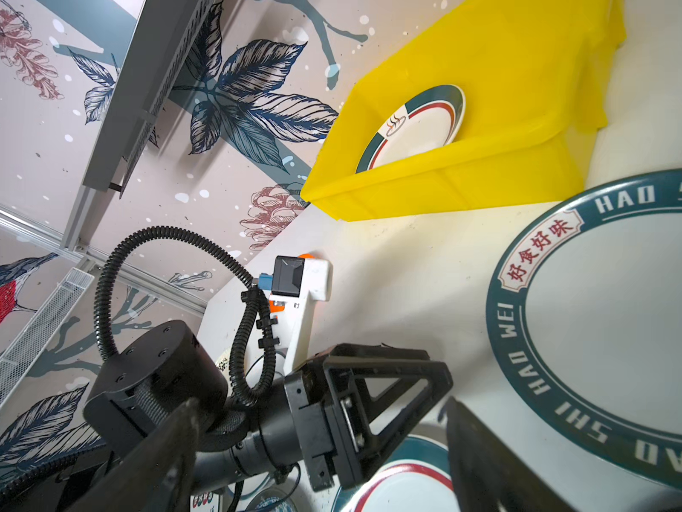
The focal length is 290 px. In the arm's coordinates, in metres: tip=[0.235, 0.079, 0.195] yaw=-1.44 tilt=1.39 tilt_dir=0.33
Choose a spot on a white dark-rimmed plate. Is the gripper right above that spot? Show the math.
White dark-rimmed plate: at (609, 308)
Spot straight below the gripper: (548, 504)
Gap right in the picture: about 0.089 m
Gap up in the picture: about 0.089 m
Picture right, in the arm's axes = (cos(yaw), sin(yaw)) = (cos(-1.44), sin(-1.44)) = (0.130, -0.991)
Picture up, in the arm's axes = (-sin(yaw), cos(yaw)) = (0.991, 0.130)
Move = gap right * picture right + gap up * picture up = 0.089 * (0.130, -0.991) + 0.089 * (0.991, 0.130) = (0.100, -0.077) m
New position = tip + move = (0.235, 0.079) + (0.100, -0.077) = (0.335, 0.002) m
Distance to move = sqrt(0.100^2 + (-0.077)^2) = 0.126 m
Lined up (within 0.02 m)? 0.126 >= 0.02, so no
